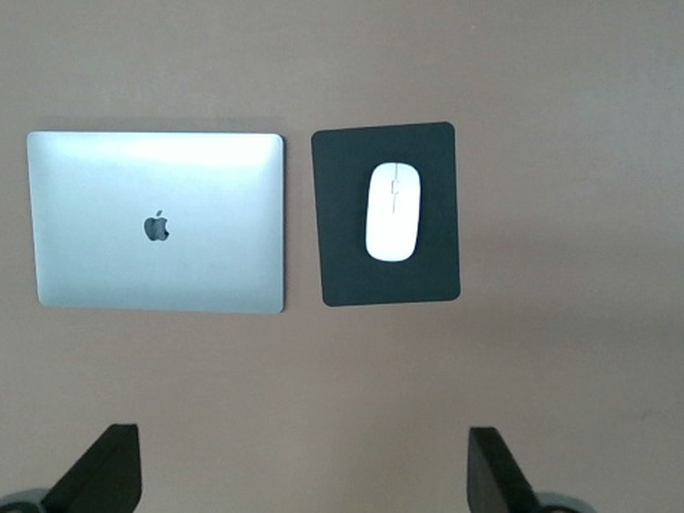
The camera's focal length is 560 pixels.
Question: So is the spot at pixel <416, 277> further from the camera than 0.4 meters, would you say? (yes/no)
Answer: yes

